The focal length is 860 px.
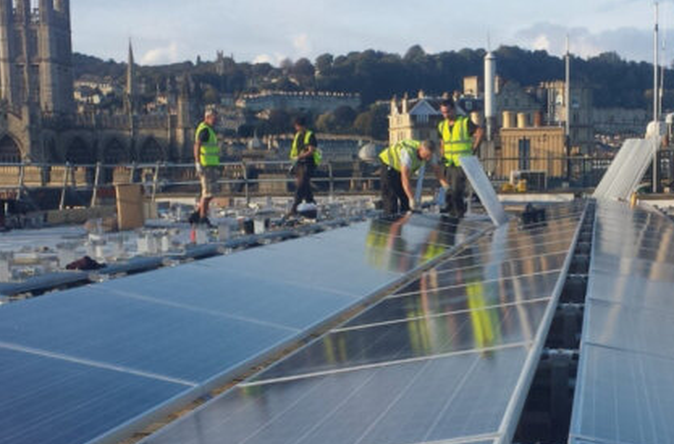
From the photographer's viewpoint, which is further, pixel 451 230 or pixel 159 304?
pixel 451 230

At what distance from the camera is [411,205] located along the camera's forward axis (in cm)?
1464

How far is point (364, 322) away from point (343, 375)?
4.66ft

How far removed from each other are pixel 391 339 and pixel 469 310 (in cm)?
75

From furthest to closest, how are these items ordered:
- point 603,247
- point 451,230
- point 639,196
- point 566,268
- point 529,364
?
point 639,196
point 451,230
point 603,247
point 566,268
point 529,364

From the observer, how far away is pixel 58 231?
1332 centimetres

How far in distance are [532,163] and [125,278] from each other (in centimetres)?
4372

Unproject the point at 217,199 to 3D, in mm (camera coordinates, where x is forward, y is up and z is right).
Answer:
(20435, 532, -2809)

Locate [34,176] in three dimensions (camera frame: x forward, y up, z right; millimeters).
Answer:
(57326, 2956, -19735)

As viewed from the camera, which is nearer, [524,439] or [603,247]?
[524,439]

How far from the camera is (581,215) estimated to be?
13.0 m

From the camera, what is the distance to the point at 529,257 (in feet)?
24.4

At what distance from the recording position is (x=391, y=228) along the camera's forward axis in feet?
37.5

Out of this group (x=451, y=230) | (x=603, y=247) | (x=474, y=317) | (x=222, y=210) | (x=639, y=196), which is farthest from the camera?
(x=639, y=196)

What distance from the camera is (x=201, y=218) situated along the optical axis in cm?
1217

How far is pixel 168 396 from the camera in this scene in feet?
12.2

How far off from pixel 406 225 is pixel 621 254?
460 centimetres

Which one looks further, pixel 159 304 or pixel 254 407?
pixel 159 304

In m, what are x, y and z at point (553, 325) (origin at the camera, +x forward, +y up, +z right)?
(4.98, -0.61, 1.27)

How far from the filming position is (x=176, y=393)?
3.78 metres

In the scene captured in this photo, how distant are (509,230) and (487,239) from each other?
142 cm

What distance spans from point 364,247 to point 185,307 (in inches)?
154

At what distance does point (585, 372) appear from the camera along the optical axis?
10.6 feet
